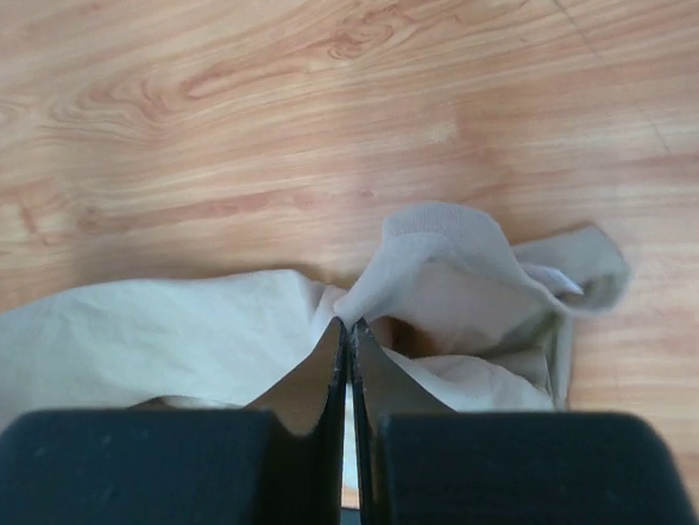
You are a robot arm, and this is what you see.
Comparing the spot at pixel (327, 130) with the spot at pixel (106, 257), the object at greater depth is the spot at pixel (106, 257).
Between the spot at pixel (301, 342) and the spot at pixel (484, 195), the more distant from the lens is the spot at pixel (301, 342).
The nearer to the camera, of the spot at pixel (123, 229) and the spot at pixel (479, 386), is the spot at pixel (479, 386).
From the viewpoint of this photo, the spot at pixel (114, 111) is 39 centimetres away.
